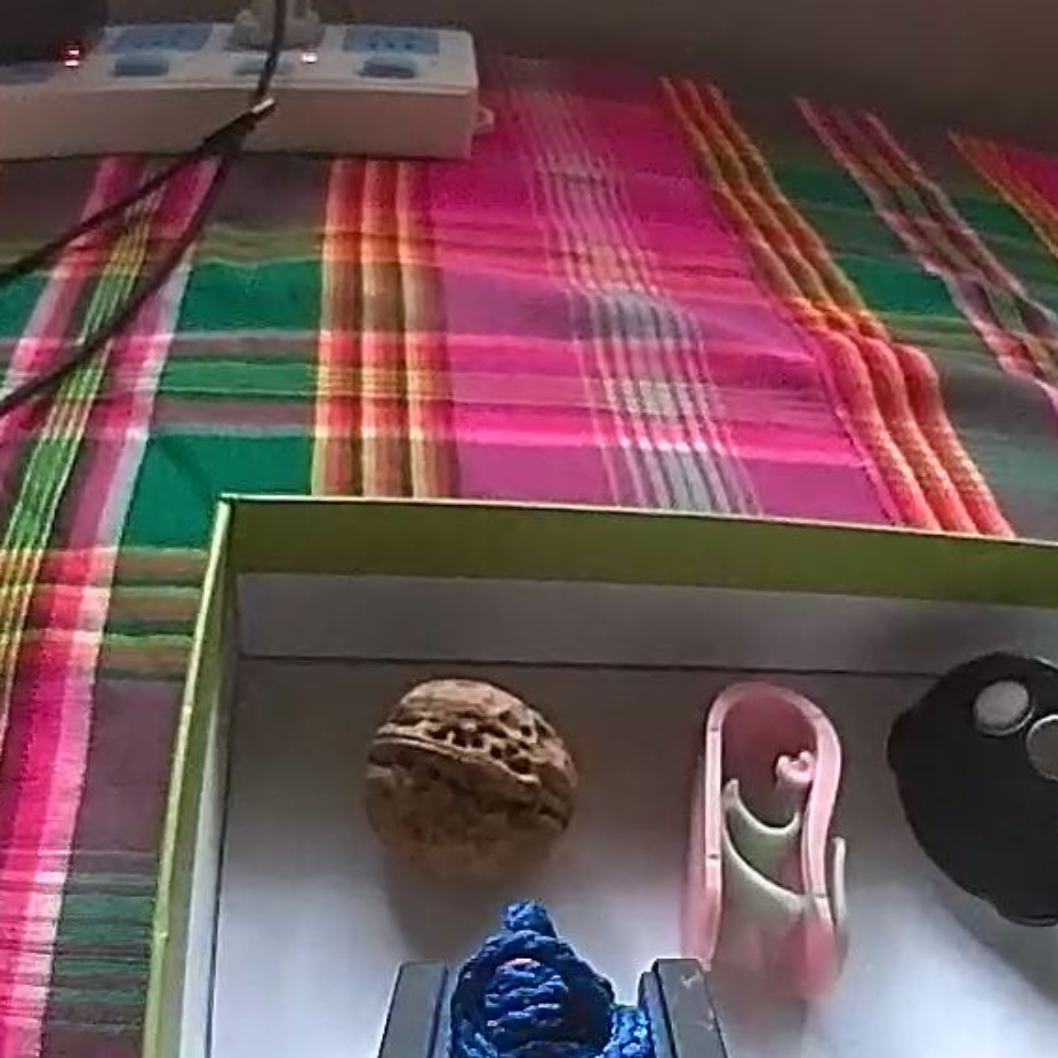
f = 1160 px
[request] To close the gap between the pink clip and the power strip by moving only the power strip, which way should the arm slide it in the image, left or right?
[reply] Right.
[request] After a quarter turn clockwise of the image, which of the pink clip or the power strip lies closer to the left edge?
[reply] The pink clip.
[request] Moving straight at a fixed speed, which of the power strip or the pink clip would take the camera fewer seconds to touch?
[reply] The pink clip.
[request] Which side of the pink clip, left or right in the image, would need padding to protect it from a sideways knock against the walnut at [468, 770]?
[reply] Left.
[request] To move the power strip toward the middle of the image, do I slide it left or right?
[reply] Right.
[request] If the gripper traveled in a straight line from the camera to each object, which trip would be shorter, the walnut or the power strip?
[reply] The walnut.
